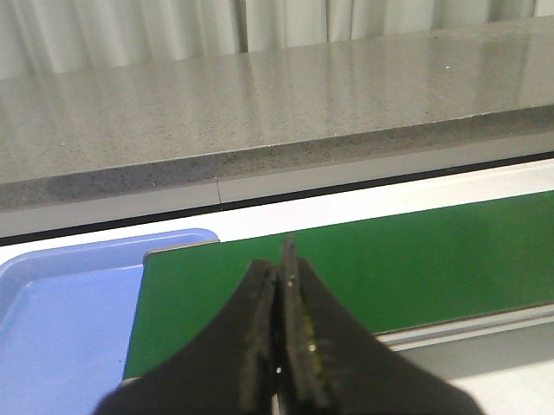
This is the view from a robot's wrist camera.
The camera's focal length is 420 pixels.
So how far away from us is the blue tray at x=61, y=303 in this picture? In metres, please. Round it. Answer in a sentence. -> The estimated depth of the blue tray at x=61, y=303 from the camera is 0.48 metres.
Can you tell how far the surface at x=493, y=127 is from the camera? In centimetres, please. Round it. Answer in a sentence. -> The surface at x=493, y=127 appears at a camera distance of 62 centimetres.
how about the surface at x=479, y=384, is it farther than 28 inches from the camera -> No.
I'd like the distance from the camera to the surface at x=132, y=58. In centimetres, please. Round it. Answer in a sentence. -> Seen from the camera, the surface at x=132, y=58 lies at a depth of 114 centimetres.
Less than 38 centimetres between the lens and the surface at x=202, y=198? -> No.
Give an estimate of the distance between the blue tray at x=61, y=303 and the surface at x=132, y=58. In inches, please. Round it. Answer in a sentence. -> The vector from the blue tray at x=61, y=303 to the surface at x=132, y=58 has a length of 32 inches.
